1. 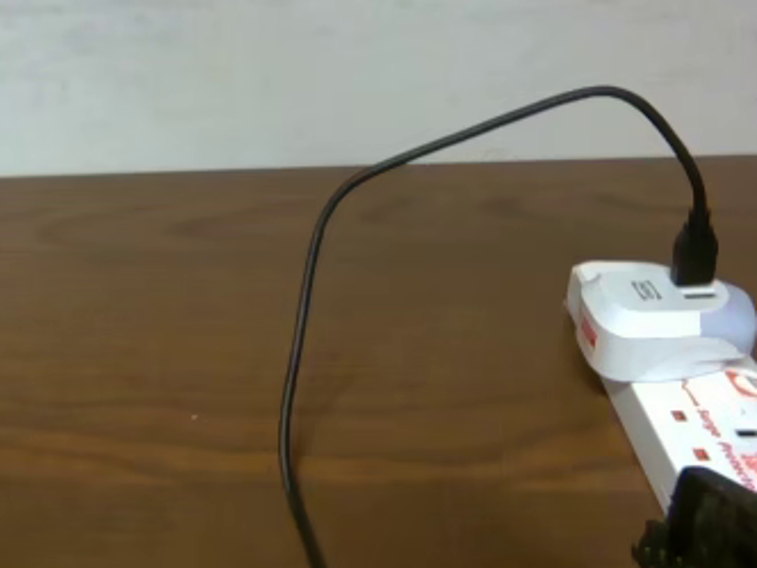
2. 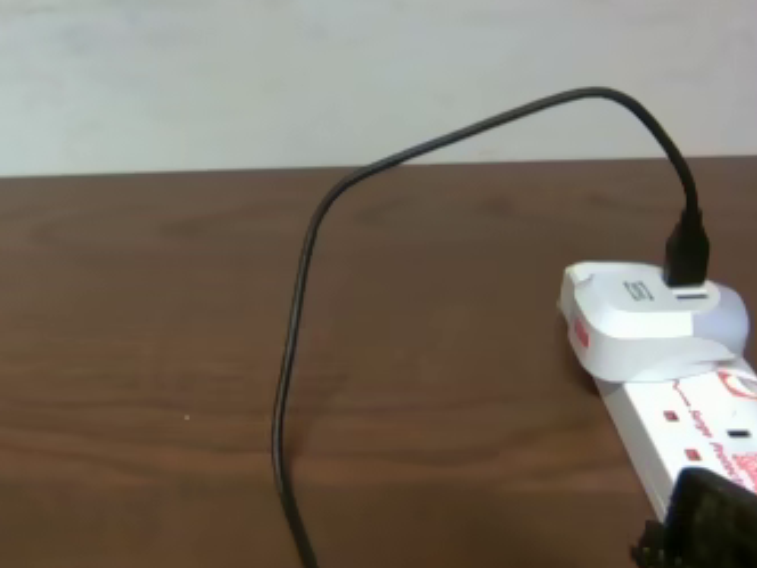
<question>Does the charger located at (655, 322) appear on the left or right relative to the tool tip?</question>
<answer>right</answer>
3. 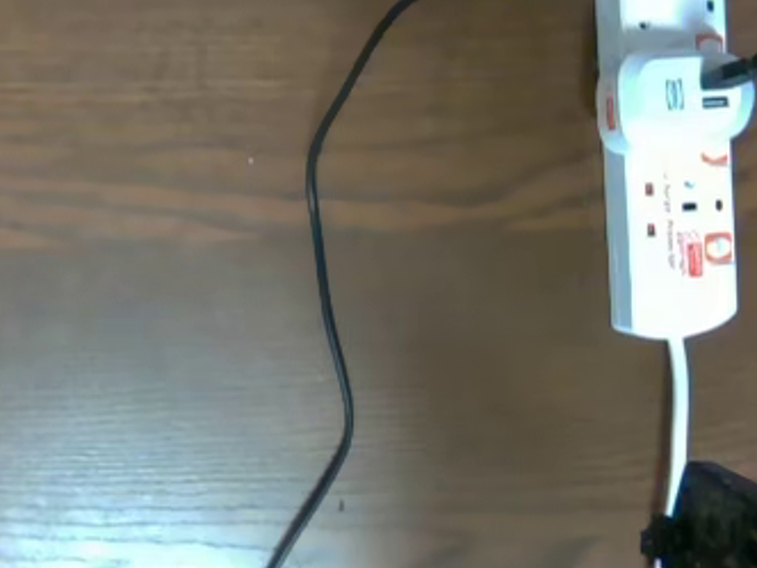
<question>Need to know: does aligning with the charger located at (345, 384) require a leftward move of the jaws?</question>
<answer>no</answer>
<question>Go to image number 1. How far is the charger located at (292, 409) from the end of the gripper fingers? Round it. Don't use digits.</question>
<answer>twenty-six centimetres</answer>
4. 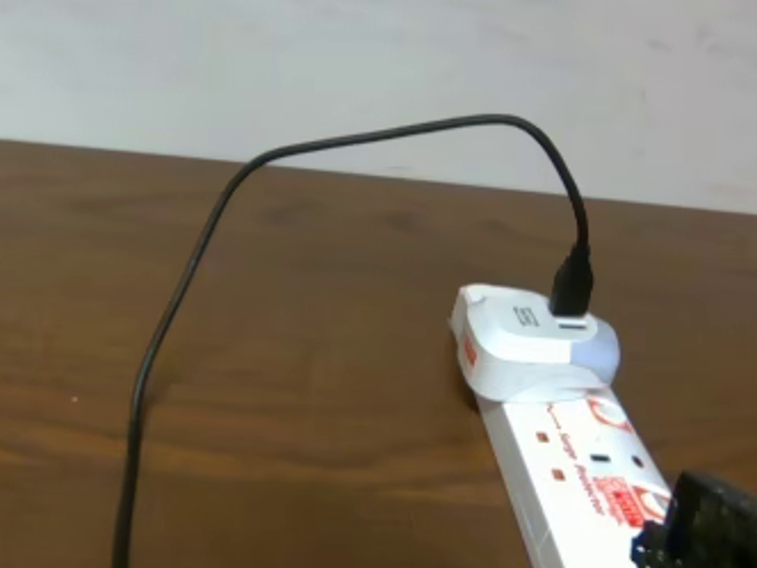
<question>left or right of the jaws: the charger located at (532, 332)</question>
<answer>right</answer>
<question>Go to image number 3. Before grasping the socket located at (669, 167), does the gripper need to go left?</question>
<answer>no</answer>
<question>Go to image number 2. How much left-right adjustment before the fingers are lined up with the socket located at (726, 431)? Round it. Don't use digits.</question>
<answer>right: seventeen centimetres</answer>
